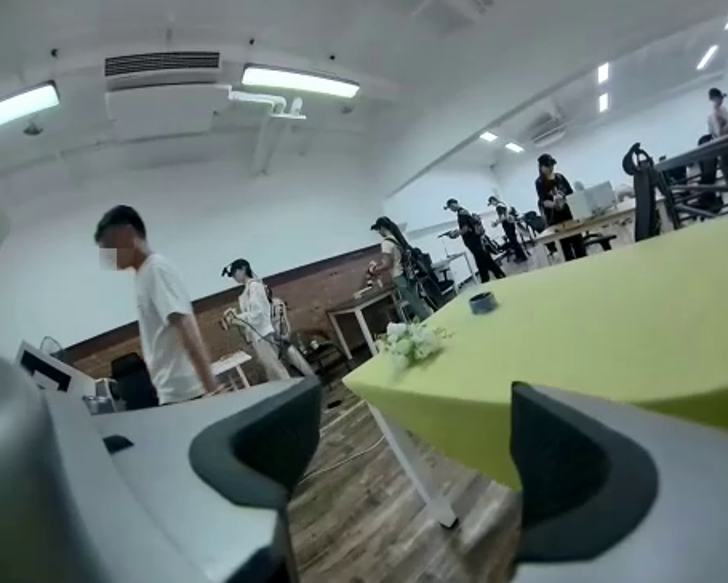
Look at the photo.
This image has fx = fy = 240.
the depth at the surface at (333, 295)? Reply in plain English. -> Around 3.44m.
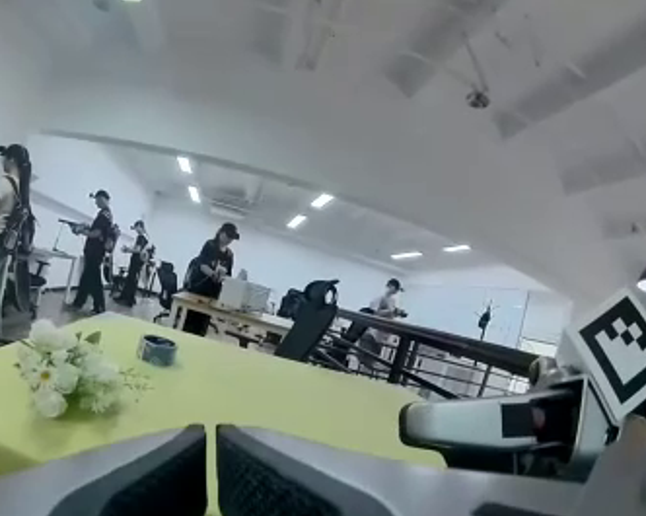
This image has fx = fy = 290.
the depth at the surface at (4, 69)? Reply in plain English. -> Around 1.48m.
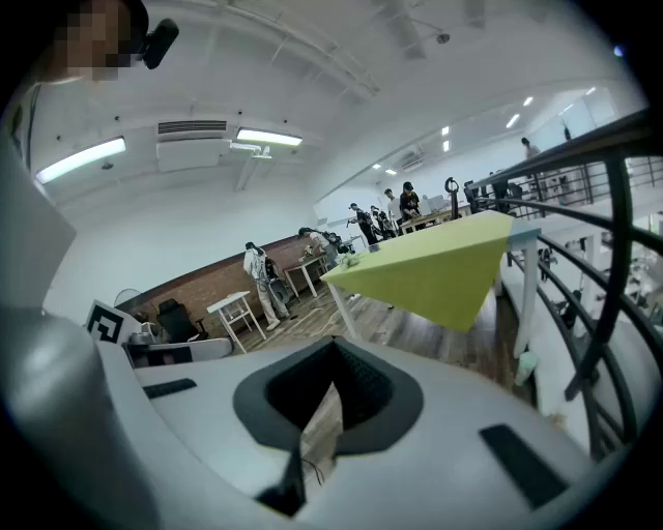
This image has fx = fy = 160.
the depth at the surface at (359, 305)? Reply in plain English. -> Around 2.06m.
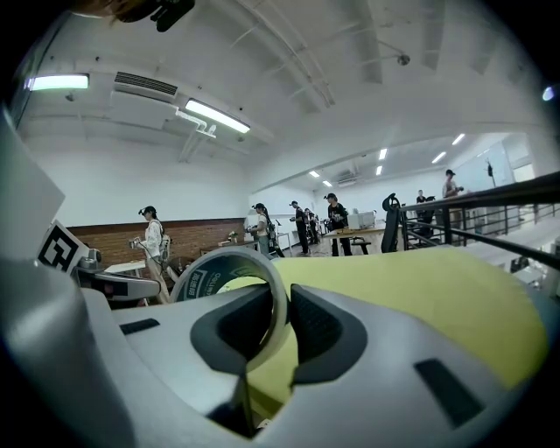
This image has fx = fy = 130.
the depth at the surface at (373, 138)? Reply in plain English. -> Around 1.90m.
